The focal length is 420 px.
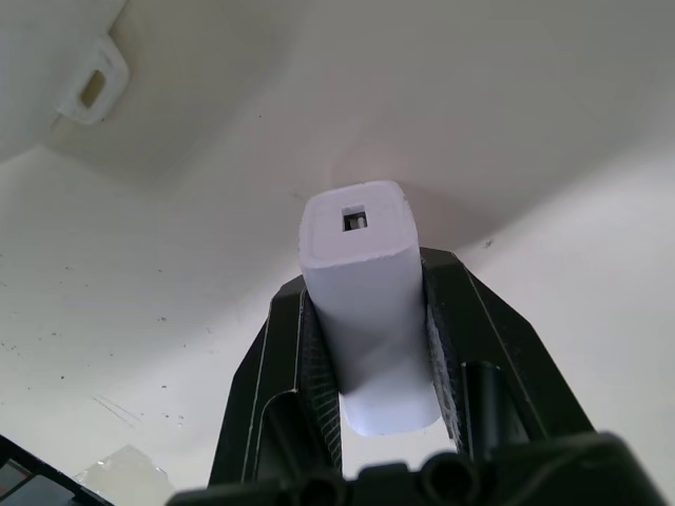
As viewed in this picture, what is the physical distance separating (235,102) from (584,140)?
0.073m

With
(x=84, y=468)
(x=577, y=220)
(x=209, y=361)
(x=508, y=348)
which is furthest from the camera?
(x=84, y=468)

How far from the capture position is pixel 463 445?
6.6cm

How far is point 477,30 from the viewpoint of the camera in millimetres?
77

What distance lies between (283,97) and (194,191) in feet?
0.109

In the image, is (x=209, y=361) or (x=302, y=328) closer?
(x=302, y=328)

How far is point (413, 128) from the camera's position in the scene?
8.7 cm

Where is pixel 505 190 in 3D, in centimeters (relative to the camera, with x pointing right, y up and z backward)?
(3.8, 1.4, -9.2)

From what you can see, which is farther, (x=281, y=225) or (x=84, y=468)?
(x=84, y=468)

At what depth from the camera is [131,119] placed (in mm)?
94

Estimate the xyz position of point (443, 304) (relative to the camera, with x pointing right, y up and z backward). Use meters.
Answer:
(0.018, -0.009, -0.069)

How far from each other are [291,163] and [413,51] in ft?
0.114

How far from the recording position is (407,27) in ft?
0.256

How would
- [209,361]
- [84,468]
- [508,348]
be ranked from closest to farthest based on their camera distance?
[508,348]
[209,361]
[84,468]

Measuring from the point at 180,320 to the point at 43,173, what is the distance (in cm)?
5.6

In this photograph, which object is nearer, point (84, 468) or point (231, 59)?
point (231, 59)

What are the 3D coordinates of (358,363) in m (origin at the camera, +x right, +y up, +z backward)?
(0.005, -0.022, -0.081)

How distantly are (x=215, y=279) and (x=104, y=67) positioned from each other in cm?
5.9

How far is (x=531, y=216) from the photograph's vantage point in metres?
0.094

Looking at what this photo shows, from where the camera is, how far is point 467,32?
0.077 meters

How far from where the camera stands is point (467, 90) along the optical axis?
0.082m

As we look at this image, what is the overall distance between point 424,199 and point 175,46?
0.062m

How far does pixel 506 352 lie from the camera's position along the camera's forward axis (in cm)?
6.3
